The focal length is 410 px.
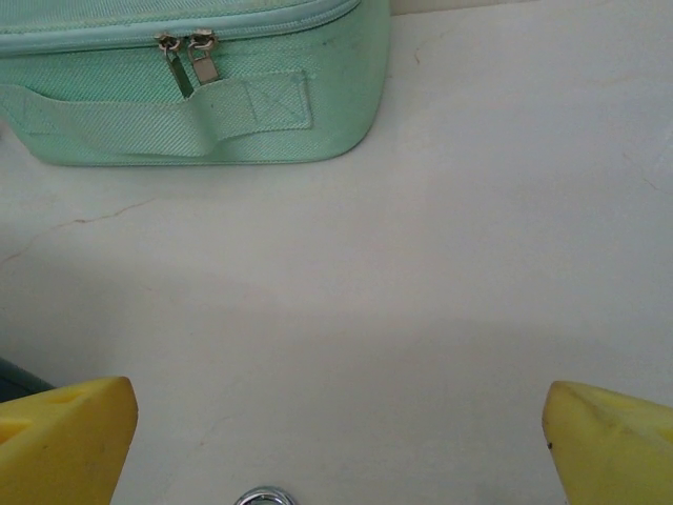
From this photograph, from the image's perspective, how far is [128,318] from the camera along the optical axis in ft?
0.645

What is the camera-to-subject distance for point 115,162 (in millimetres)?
265

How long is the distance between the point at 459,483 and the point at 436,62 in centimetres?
27.0

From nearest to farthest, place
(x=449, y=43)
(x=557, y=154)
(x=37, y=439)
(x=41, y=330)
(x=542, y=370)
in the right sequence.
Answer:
(x=37, y=439) → (x=542, y=370) → (x=41, y=330) → (x=557, y=154) → (x=449, y=43)

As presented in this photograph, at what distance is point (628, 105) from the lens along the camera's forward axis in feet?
0.787

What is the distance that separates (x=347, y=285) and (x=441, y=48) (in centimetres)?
21.9

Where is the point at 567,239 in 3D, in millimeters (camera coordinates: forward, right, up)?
(189, 107, 6)

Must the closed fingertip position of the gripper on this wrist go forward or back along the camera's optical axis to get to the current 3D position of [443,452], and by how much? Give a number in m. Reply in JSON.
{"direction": "forward", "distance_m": 0.049}

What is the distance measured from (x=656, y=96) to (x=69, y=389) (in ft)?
1.033

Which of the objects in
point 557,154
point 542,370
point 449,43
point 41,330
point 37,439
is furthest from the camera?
point 449,43

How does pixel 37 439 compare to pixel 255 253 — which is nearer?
pixel 37 439

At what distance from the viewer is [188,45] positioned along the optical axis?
18.8cm

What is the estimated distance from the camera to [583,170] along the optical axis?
21.4 cm

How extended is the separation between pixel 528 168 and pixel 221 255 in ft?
0.553

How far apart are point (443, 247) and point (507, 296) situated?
37 millimetres

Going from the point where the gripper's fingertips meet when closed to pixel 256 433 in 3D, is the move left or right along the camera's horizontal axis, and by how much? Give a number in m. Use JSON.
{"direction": "left", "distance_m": 0.031}

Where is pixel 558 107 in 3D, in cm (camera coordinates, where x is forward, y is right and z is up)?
(24.7, 13.6, 8.7)

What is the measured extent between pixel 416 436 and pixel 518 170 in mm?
149

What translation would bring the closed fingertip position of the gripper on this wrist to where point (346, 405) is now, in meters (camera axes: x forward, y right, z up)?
(0.063, 0.003, -0.025)

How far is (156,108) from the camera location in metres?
0.202

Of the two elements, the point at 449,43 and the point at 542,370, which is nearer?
the point at 542,370

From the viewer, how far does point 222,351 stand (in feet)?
0.587

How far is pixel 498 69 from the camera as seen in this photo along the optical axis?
0.922ft

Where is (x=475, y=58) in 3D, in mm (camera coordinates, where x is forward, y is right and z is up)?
(294, 101, 139)

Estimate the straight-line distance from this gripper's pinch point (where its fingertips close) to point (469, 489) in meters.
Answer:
0.074

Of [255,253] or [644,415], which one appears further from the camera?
[255,253]

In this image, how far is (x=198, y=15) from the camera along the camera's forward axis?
184 mm
